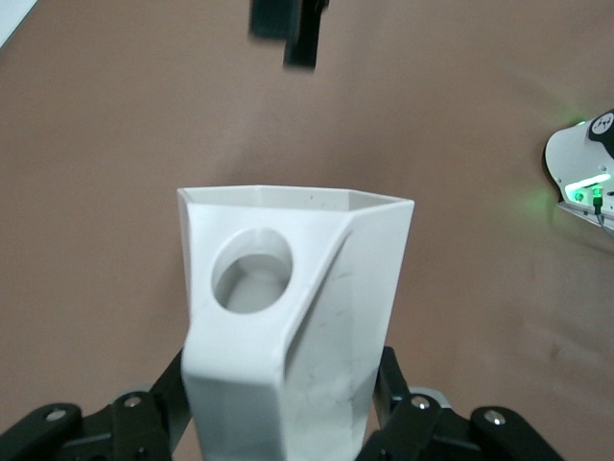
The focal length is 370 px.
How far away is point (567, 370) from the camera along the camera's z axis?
0.651 metres

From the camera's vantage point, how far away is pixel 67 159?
55.3cm

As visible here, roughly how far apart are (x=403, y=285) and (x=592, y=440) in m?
0.422

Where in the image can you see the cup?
[289,307]

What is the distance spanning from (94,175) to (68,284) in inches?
6.50

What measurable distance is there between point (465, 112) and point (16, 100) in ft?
2.512

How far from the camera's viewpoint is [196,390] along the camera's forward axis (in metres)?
0.092

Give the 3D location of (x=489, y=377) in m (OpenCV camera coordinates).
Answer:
(0.301, 0.240, 0.618)

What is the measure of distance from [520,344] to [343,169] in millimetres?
432

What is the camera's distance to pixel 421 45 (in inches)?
28.98

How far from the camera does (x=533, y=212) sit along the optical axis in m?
0.706

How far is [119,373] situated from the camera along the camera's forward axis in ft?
1.666

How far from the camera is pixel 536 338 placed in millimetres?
651

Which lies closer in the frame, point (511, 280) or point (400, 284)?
point (400, 284)

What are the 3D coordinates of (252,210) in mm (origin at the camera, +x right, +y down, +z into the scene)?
(-16, -7, 105)

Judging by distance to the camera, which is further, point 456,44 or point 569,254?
point 456,44

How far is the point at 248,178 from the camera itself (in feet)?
1.984

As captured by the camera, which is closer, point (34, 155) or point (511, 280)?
point (34, 155)
